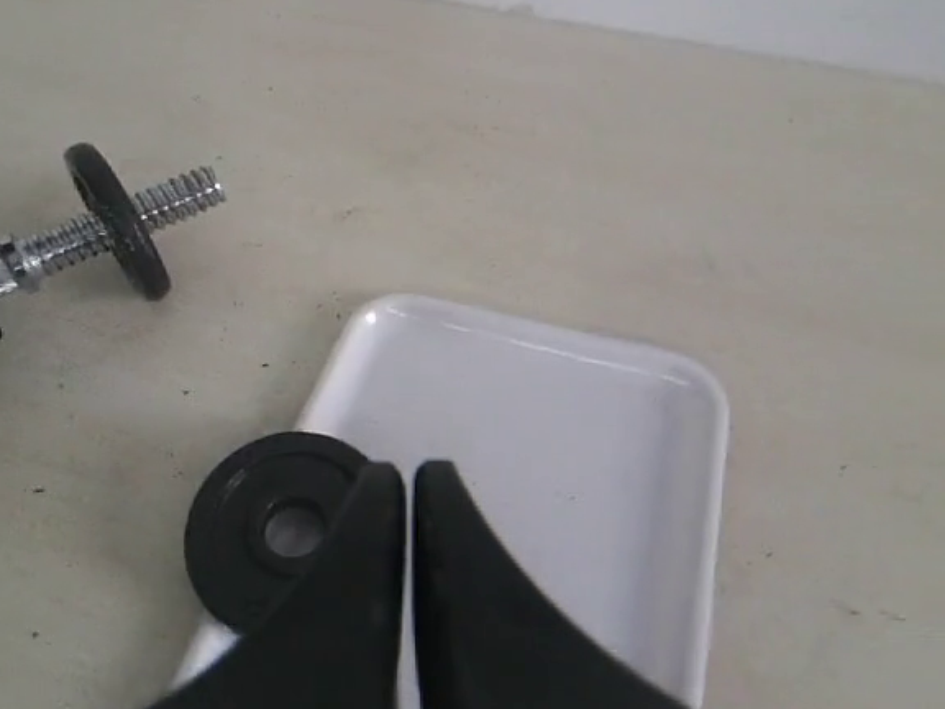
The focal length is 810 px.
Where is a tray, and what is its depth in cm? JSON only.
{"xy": [553, 450], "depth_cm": 39.4}
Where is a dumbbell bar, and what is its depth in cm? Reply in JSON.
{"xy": [186, 197], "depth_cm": 42.9}
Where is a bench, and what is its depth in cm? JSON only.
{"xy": [634, 155], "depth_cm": 54.1}
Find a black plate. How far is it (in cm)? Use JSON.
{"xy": [233, 542], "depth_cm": 34.4}
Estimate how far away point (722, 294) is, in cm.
45.5
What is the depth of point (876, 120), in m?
0.553
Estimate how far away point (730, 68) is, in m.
0.602
